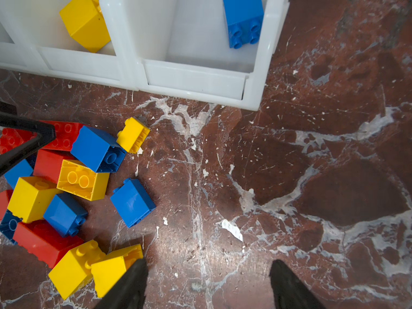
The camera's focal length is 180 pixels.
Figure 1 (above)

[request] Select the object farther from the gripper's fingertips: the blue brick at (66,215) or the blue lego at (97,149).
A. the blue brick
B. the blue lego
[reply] A. the blue brick
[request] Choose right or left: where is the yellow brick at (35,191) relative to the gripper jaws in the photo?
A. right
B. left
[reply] B. left
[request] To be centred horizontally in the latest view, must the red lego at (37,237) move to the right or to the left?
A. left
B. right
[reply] B. right
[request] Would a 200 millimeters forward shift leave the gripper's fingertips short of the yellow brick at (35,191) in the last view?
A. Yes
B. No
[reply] B. No
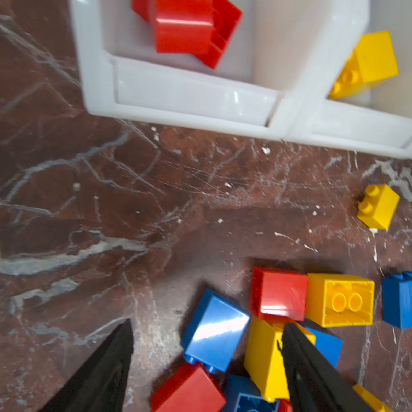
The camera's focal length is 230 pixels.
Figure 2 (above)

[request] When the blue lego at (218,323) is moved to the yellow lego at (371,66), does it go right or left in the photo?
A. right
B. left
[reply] A. right
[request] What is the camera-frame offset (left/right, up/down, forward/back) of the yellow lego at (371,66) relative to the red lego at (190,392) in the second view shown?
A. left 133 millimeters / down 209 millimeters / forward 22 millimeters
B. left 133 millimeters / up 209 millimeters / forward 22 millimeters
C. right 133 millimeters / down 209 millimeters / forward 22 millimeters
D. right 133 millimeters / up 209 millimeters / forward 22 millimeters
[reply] D. right 133 millimeters / up 209 millimeters / forward 22 millimeters
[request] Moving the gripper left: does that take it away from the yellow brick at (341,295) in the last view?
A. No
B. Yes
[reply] B. Yes
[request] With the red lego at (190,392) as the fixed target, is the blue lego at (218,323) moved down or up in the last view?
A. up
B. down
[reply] B. down
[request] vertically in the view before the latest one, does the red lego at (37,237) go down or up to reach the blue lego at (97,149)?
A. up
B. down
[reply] A. up
